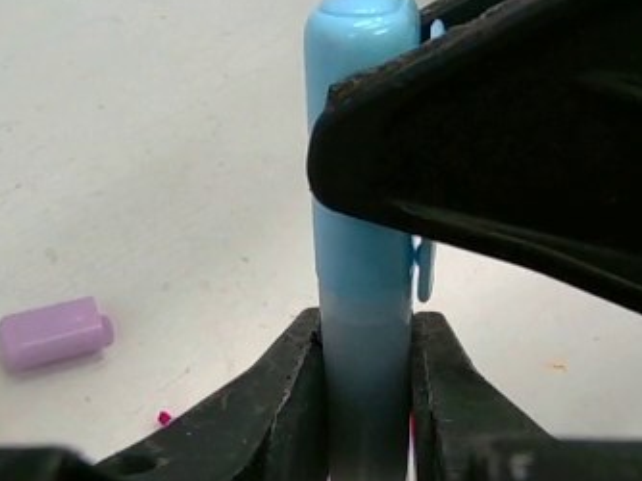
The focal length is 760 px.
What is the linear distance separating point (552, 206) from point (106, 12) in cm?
41.1

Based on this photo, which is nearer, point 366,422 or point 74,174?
point 366,422

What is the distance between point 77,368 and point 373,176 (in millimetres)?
277

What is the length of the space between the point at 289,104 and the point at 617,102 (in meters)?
0.373

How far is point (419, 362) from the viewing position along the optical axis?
0.111 metres

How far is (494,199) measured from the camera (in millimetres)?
90

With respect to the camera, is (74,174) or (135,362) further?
(74,174)

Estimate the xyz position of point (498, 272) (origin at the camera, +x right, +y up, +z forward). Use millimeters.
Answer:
(99, -18, 413)

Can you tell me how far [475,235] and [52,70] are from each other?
376mm

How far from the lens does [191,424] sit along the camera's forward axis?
9.0 cm

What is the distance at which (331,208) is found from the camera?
99 millimetres

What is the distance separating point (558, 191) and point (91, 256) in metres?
0.313

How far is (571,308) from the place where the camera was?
0.411m

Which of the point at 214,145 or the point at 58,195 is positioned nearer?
the point at 58,195

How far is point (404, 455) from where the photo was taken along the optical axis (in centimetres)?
13.4

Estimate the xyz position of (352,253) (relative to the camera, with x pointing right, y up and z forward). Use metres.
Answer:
(0.005, -0.002, 0.109)

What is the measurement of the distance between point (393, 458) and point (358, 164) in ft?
0.201

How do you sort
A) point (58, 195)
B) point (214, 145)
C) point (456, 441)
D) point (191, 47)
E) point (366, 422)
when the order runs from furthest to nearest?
point (191, 47)
point (214, 145)
point (58, 195)
point (366, 422)
point (456, 441)

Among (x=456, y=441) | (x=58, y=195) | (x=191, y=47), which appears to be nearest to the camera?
(x=456, y=441)

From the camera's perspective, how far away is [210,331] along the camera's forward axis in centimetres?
36.1

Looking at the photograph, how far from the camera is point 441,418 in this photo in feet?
0.290

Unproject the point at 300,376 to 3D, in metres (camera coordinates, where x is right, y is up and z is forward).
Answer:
(-0.003, -0.019, 0.107)

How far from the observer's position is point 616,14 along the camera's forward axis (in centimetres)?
7.6
